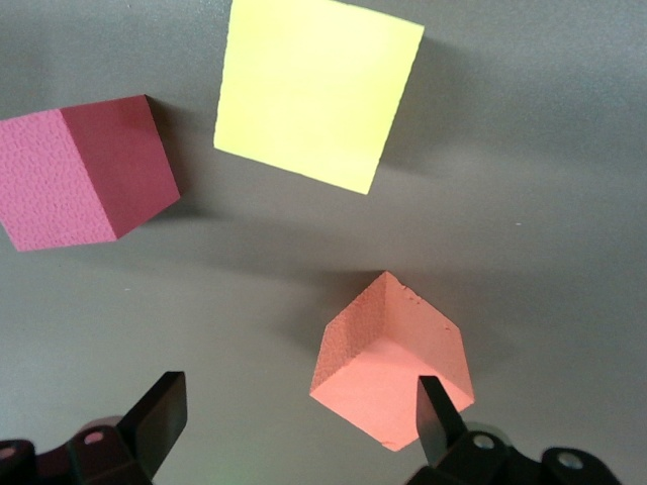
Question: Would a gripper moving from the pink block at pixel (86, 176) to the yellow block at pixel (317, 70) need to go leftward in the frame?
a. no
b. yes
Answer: a.

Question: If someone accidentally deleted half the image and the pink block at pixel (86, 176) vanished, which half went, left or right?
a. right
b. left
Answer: b.

